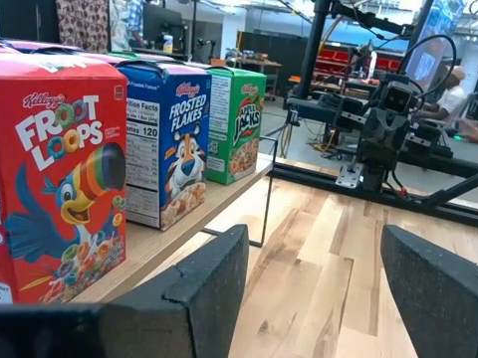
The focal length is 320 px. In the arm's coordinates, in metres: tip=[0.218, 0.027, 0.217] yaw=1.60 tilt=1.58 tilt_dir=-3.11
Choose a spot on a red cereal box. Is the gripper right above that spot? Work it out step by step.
Red cereal box: pixel (46, 99)
Going straight down, the gripper lands: below the picture
Gap right in the picture ~ -0.117 m
Gap up in the picture ~ 0.040 m
Picture right, in the arm's axes = (cos(yaw), sin(yaw)) = (cos(1.60), sin(1.60)) = (-0.029, 1.000)
Picture up, in the arm's axes = (-sin(yaw), cos(yaw)) = (-1.000, -0.029)
Move = gap right * picture right + gap up * picture up = -0.117 * (-0.029, 1.000) + 0.040 * (-1.000, -0.029) = (-0.037, -0.118) m
New position = tip + move = (0.218, 0.027) + (-0.037, -0.118) = (0.181, -0.091) m
Length of the move = sqrt((-0.037)**2 + (-0.118)**2) = 0.124 m
Lined up (within 0.02 m)? 0.124 >= 0.02, so no
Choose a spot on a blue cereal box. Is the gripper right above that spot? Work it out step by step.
Blue cereal box: pixel (169, 88)
Going straight down, the gripper lands: below the picture
Gap right in the picture ~ -0.097 m
Gap up in the picture ~ 0.134 m
Picture right, in the arm's axes = (cos(yaw), sin(yaw)) = (cos(1.60), sin(1.60)) = (-0.029, 1.000)
Picture up, in the arm's axes = (-sin(yaw), cos(yaw)) = (-1.000, -0.029)
Move = gap right * picture right + gap up * picture up = -0.097 * (-0.029, 1.000) + 0.134 * (-1.000, -0.029) = (-0.131, -0.101) m
New position = tip + move = (0.218, 0.027) + (-0.131, -0.101) = (0.087, -0.074) m
Length of the move = sqrt((-0.131)**2 + (-0.101)**2) = 0.165 m
Lined up (within 0.02 m)? 0.165 >= 0.02, so no
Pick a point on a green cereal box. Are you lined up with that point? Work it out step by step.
Green cereal box: pixel (238, 85)
Going straight down, the gripper lands: below the picture
Gap right in the picture ~ -0.067 m
Gap up in the picture ~ 0.250 m
Picture right, in the arm's axes = (cos(yaw), sin(yaw)) = (cos(1.60), sin(1.60)) = (-0.029, 1.000)
Picture up, in the arm's axes = (-sin(yaw), cos(yaw)) = (-1.000, -0.029)
Move = gap right * picture right + gap up * picture up = -0.067 * (-0.029, 1.000) + 0.250 * (-1.000, -0.029) = (-0.248, -0.074) m
New position = tip + move = (0.218, 0.027) + (-0.248, -0.074) = (-0.030, -0.047) m
Length of the move = sqrt((-0.248)**2 + (-0.074)**2) = 0.259 m
Lined up (within 0.02 m)? 0.259 >= 0.02, so no
